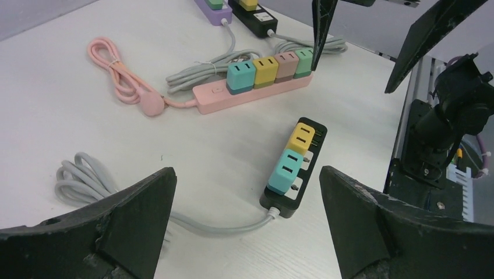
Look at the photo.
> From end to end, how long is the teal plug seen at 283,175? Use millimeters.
56mm
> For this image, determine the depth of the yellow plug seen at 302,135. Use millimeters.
325mm
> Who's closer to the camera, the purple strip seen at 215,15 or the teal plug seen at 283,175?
The teal plug
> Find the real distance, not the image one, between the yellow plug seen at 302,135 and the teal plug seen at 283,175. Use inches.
2.6in
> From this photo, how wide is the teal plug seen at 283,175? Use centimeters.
2.6cm
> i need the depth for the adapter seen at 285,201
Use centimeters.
31.7cm
